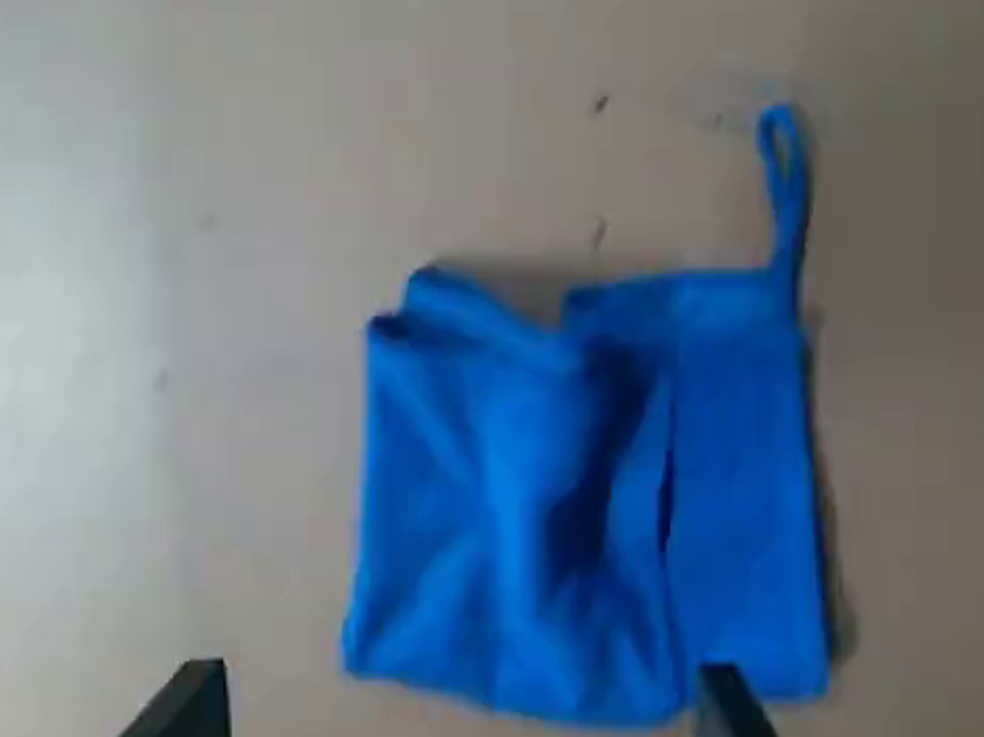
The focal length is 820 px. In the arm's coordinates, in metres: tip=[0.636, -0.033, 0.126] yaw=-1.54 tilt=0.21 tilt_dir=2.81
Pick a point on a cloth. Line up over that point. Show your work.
Cloth: pixel (586, 500)
Going straight down, the gripper lands at: (506, 481)
Offset right in the picture ~ 0.024 m
Offset up in the picture ~ -0.010 m
Picture right, in the arm's axes = (cos(yaw), sin(yaw)) = (cos(-1.54), sin(-1.54)) = (0.031, -1.000)
Picture up, in the arm's axes = (-sin(yaw), cos(yaw)) = (1.000, 0.031)
Move = offset right * picture right + offset up * picture up = 0.024 * (0.031, -1.000) + (-0.010) * (1.000, 0.031) = (-0.009, -0.024) m
Target = tip + move = (0.636, -0.033) + (-0.009, -0.024) = (0.627, -0.057) m
Distance to move = sqrt((-0.009)**2 + (-0.024)**2) = 0.026 m
Lined up to begin with (within 0.02 m)? 0.026 >= 0.02, so no
